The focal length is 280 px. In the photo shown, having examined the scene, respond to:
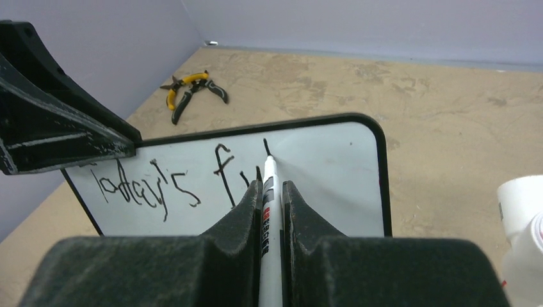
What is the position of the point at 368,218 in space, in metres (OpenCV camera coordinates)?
(0.067, 0.044, 0.202)

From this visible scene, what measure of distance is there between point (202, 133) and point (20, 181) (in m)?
0.58

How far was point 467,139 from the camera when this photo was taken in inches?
14.48

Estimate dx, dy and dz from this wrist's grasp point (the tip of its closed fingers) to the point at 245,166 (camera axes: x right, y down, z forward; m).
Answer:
(-0.022, -0.019, 0.063)

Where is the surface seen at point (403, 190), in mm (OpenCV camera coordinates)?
(161, 42, 353)

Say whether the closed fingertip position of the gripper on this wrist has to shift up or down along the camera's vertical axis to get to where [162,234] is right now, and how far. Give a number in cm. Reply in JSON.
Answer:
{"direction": "down", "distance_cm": 5.0}

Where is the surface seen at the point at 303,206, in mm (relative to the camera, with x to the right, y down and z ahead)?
(11, 20, 112)

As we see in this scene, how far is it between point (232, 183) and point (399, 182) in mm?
239

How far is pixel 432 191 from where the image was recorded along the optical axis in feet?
1.12

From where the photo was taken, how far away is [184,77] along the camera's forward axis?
0.70 metres

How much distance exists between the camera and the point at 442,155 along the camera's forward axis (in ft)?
1.20

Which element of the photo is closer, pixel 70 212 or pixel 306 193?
pixel 306 193

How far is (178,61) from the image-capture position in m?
0.77

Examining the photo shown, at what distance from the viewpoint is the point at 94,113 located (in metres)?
0.23

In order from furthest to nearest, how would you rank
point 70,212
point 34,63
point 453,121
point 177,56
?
point 177,56 > point 70,212 > point 453,121 > point 34,63

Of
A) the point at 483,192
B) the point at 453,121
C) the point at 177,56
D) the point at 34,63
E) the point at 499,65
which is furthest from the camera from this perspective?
the point at 177,56

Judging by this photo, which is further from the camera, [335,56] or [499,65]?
[335,56]

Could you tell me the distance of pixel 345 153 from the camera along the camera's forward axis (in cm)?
18.5

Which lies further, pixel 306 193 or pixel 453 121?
pixel 453 121

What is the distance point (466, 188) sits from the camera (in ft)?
1.08

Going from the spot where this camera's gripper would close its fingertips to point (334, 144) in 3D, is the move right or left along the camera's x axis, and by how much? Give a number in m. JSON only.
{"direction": "right", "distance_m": 0.040}

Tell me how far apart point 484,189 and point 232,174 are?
299 millimetres

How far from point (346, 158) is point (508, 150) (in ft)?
0.94

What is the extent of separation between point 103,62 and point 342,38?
1.734 feet

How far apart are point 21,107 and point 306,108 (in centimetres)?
38.8

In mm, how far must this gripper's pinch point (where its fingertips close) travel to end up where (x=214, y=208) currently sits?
106

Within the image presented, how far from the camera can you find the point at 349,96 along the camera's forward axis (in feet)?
1.59
